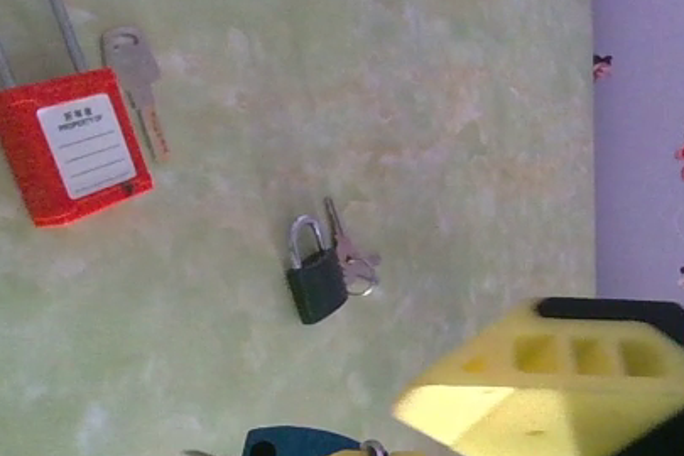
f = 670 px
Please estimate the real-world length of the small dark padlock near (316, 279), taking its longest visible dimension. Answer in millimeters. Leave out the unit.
49
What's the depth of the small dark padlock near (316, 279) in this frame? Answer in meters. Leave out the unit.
0.326
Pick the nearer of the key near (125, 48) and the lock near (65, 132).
lock
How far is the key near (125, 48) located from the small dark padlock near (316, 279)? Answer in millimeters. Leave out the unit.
136
